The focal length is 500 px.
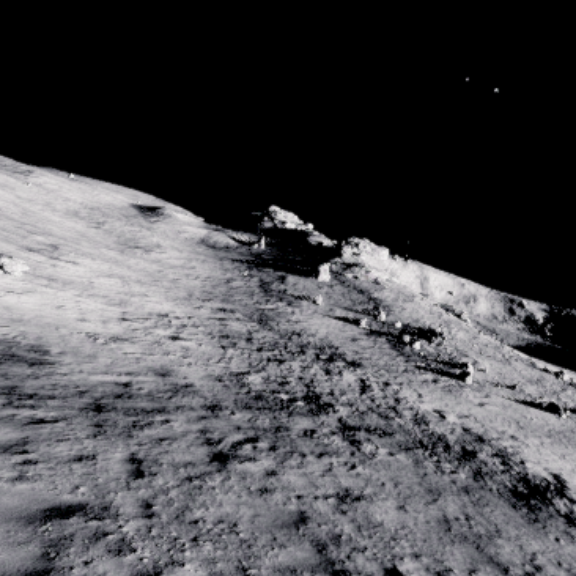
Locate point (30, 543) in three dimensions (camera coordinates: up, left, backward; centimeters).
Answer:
(-308, 309, -571)

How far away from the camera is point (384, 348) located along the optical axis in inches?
1964

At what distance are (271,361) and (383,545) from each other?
20600mm

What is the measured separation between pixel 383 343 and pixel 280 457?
136ft

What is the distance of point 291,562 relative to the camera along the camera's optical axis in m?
7.04

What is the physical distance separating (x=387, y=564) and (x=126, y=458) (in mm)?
5305

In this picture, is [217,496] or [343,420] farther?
[343,420]

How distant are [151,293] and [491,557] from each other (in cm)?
3532

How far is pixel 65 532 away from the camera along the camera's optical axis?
6.18m

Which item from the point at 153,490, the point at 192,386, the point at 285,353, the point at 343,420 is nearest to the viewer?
the point at 153,490

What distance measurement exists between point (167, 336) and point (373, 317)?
4340 centimetres

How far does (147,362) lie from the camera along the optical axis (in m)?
20.7

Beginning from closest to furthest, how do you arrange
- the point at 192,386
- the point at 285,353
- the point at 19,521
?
the point at 19,521
the point at 192,386
the point at 285,353

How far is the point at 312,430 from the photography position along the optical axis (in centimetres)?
1683

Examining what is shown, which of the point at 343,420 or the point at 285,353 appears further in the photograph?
the point at 285,353

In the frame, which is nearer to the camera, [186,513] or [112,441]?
[186,513]

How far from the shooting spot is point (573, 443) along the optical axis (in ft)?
97.8

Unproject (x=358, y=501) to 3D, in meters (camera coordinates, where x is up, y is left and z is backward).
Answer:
(-4.82, -1.58, -10.77)

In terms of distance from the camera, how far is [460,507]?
12.5 m

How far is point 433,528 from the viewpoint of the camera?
1031 centimetres

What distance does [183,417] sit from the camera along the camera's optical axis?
14.1 metres

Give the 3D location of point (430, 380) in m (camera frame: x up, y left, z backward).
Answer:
(-7.37, -11.10, -38.52)

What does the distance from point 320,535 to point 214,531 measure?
2.00 metres
